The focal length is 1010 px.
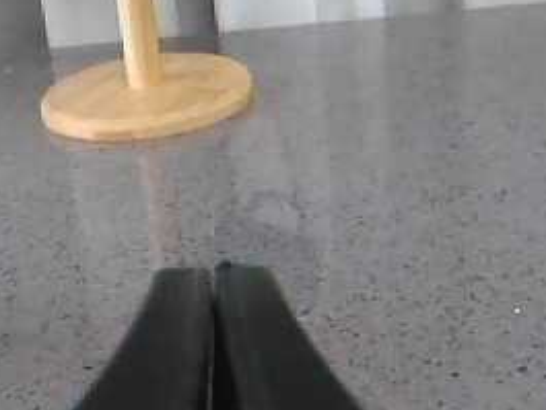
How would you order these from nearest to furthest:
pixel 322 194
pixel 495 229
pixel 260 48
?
pixel 495 229 → pixel 322 194 → pixel 260 48

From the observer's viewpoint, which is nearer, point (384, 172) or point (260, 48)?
point (384, 172)

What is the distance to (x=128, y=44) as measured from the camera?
613 millimetres

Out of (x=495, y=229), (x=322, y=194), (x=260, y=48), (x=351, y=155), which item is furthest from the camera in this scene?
(x=260, y=48)

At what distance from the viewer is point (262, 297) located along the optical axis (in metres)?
0.106

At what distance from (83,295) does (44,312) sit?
1.7 cm

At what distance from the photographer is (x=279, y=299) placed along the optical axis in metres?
0.104

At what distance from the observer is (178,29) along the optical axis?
79.1 centimetres

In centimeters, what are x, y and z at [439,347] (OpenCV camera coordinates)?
(5.7, 4.8, 36.4)

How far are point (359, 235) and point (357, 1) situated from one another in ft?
1.193

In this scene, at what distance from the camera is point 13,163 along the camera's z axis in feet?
1.809

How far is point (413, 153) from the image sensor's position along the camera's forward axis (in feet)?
1.713

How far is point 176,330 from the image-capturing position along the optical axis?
0.097 meters

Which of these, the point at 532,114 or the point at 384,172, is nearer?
the point at 384,172

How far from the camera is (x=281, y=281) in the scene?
412 mm

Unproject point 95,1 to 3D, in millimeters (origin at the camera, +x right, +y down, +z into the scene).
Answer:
(-138, -159, 775)

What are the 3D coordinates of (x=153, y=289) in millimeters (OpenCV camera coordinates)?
(-12, 9, 106)

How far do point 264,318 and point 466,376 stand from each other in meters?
0.259

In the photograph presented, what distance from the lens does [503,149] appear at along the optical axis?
518mm

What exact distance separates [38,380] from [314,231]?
0.466ft

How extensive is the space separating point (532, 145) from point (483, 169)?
0.126 ft

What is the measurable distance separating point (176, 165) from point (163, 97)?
0.272 feet

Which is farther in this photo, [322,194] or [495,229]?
[322,194]
